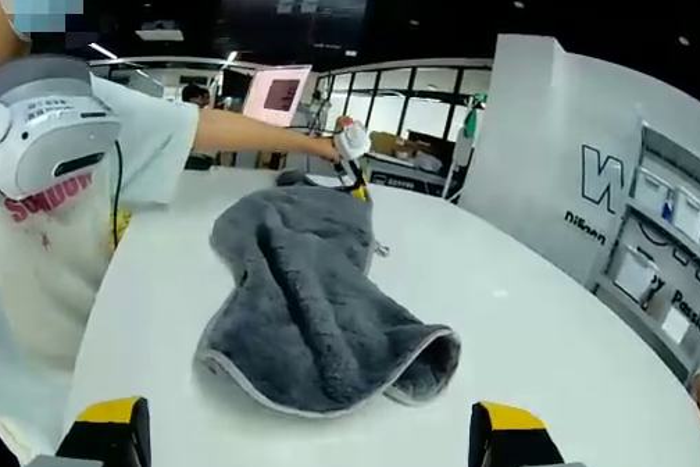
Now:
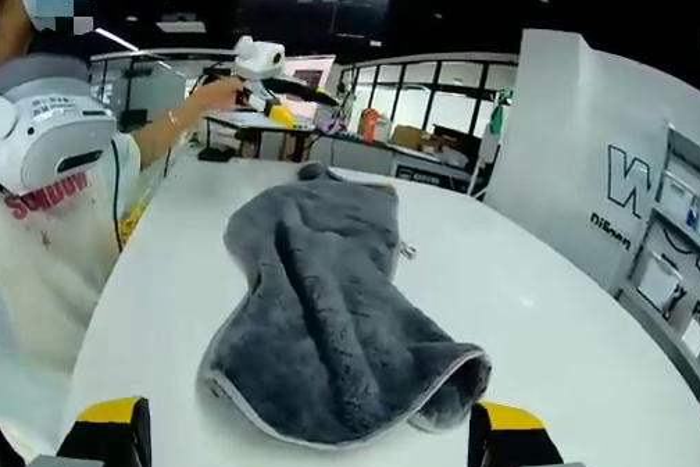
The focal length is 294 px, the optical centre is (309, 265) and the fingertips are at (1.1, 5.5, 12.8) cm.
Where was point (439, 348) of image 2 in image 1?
[410, 329]
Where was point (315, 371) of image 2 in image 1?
[301, 352]
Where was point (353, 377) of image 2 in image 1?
[334, 354]
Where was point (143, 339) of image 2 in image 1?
[142, 331]
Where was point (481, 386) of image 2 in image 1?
[452, 363]
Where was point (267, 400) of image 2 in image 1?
[259, 378]
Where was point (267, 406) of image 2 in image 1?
[259, 383]
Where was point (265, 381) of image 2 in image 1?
[256, 362]
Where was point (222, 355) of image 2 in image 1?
[216, 341]
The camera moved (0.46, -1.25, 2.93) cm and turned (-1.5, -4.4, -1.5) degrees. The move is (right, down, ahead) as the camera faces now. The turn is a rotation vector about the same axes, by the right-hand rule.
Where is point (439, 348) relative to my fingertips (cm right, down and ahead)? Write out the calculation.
Match in image 1: (410, 329)
Lens distortion: too large to triangulate
Depth by eye ≈ 20.9 cm
Right of the camera ≈ 10.2 cm
Down from the camera ≈ 6.5 cm
Offset = (right, down, depth) - fingertips = (10.2, 6.5, 20.9) - (1.1, 5.5, 12.8) = (9.1, 1.0, 8.1) cm
Between the fingers? no
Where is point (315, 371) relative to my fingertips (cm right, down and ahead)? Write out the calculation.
Match in image 1: (301, 352)
Lens distortion: too large to triangulate
Depth by eye ≈ 19.7 cm
Right of the camera ≈ 0.4 cm
Down from the camera ≈ 7.5 cm
Offset = (right, down, depth) - fingertips = (0.4, 7.5, 19.7) - (1.1, 5.5, 12.8) = (-0.7, 2.0, 6.9) cm
Between the fingers? no
